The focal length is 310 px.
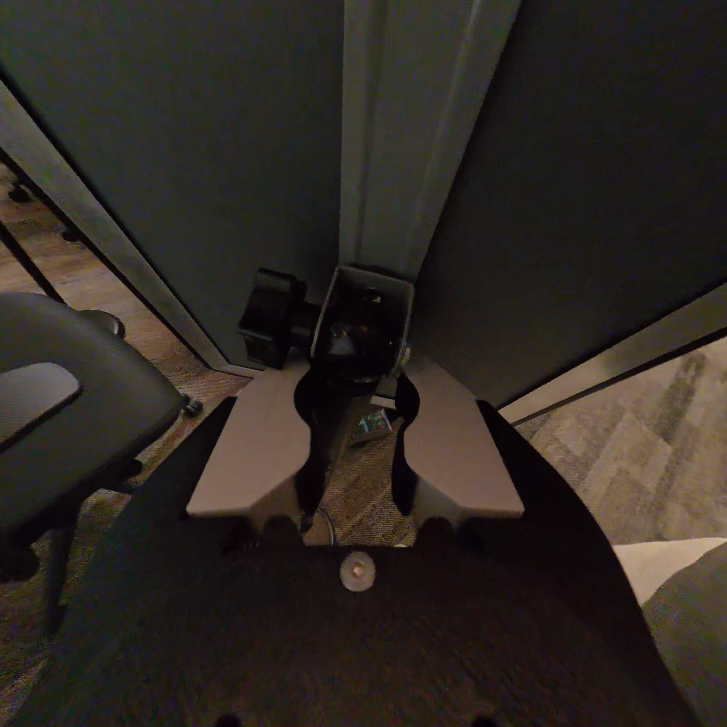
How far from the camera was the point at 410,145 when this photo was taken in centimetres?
7.9

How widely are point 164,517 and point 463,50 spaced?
11.3 cm

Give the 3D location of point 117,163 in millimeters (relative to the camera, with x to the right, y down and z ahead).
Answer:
(-80, -65, 99)

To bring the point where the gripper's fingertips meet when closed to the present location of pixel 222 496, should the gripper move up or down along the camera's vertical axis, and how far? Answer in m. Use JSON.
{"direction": "down", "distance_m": 0.043}

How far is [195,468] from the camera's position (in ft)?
0.234

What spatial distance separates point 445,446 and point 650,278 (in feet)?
0.300

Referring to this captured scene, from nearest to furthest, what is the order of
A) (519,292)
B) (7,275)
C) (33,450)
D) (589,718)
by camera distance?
1. (589,718)
2. (519,292)
3. (33,450)
4. (7,275)

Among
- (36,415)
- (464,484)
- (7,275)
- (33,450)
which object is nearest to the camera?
(464,484)

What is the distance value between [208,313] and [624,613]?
0.182m

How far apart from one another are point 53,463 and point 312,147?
67.4 centimetres

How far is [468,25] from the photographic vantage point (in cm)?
6.0

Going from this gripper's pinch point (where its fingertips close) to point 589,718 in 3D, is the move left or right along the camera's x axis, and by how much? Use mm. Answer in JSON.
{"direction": "right", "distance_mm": 28}

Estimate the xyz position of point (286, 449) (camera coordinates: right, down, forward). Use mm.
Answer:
(-19, 21, 76)

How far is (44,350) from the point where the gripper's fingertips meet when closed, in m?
0.788

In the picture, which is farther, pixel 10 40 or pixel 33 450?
pixel 33 450

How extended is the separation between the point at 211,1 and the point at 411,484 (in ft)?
0.370

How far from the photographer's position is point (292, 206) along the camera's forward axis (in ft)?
0.327

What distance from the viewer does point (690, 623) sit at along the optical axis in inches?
7.54

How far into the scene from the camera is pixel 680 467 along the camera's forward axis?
4.778 feet

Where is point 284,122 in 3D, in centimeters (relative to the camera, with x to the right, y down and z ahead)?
(-2.1, -6.3, 8.0)

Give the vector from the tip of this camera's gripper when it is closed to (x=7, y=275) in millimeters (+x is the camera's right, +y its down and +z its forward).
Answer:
(-1492, -352, 1124)

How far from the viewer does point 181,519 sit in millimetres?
61

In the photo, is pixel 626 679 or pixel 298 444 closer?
pixel 626 679

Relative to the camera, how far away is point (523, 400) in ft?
0.612

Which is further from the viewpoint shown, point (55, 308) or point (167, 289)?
point (55, 308)

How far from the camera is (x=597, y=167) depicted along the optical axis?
3.00 inches

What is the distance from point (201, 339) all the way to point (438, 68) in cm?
17.9
